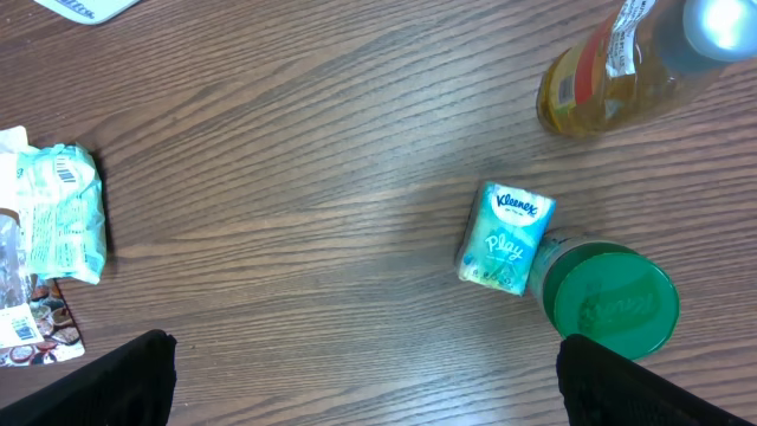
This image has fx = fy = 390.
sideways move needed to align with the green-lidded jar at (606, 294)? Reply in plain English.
It comes to 12.9 centimetres right.

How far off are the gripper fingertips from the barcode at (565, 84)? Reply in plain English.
About 20.4 centimetres straight-line.

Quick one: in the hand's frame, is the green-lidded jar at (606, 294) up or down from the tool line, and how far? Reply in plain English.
Move the gripper 6.0 centimetres down.

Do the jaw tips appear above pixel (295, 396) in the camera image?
Yes.

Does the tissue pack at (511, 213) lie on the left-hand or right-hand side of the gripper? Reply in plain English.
It's right for the tissue pack at (511, 213).

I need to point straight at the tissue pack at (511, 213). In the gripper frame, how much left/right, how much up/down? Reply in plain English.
It's 9.3 centimetres right and 4.0 centimetres down.

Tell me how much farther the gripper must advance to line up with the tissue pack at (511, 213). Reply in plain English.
17.0 centimetres in the pointing direction.

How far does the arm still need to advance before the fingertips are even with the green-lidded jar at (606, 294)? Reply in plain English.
Around 10.5 centimetres to go.

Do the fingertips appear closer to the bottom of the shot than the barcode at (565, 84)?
Yes.

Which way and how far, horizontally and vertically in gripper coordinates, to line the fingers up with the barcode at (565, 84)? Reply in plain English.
Move 11.1 centimetres right and 4.6 centimetres up.

